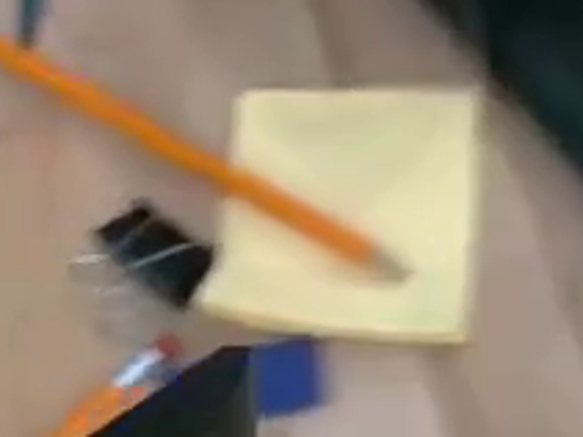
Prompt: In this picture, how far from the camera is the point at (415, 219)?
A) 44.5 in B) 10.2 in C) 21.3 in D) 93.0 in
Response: B) 10.2 in

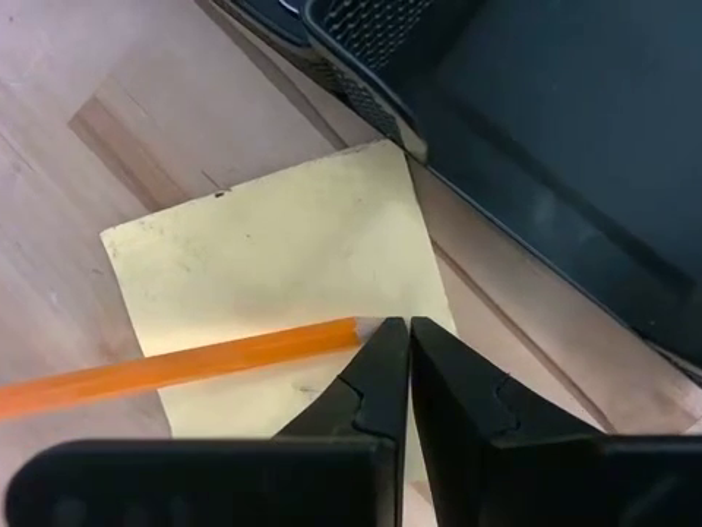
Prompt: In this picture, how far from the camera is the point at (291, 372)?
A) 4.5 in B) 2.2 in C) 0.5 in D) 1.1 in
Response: A) 4.5 in

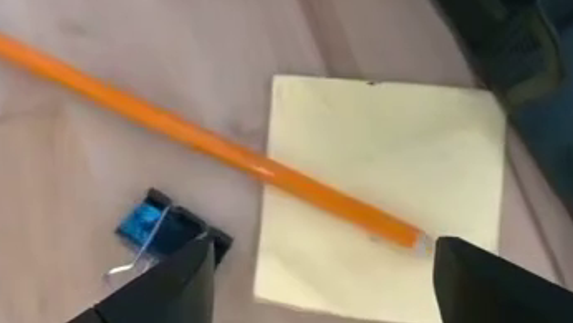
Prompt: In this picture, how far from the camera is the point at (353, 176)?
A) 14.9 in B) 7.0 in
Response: B) 7.0 in

